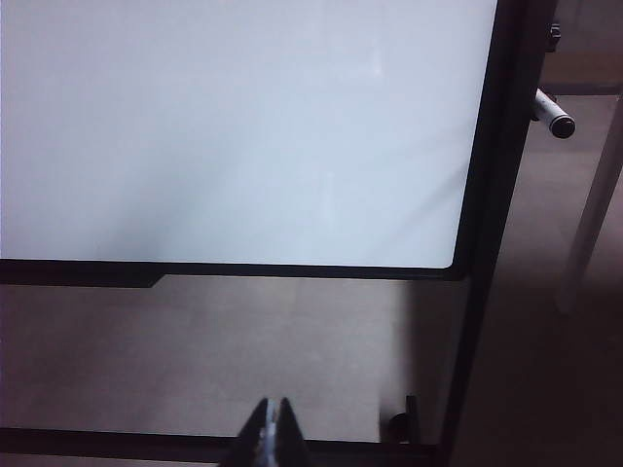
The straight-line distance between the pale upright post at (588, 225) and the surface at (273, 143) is 46.4 in.
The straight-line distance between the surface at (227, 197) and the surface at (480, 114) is 9.4 in.
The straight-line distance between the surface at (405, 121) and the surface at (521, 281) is 50.7 in.
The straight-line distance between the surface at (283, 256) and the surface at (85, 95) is 9.1 in.
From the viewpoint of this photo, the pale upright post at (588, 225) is 49.4 in away.
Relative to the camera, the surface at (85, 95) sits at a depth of 15.1 in.
